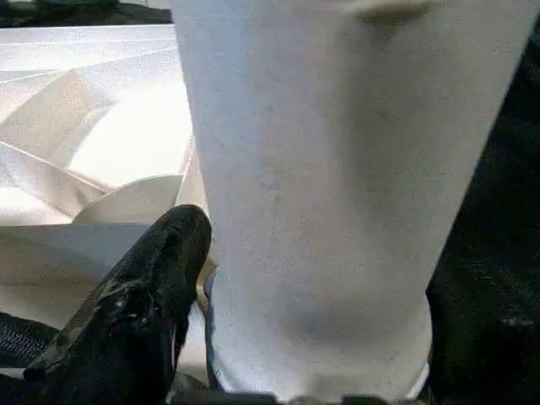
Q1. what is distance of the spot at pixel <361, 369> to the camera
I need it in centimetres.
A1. About 7.6 cm.

